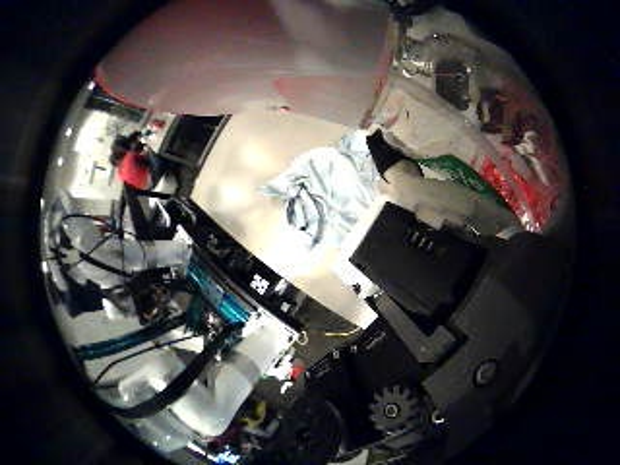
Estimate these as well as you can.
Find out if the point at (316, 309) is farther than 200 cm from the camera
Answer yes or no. No.
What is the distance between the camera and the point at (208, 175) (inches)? ~20.3 in.
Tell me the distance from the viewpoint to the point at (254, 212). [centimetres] ~44.7 cm.
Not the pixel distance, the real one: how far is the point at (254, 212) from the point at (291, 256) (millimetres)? ~183 mm.
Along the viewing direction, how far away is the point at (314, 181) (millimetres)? ~335 mm.
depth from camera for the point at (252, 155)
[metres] ~0.459 m.
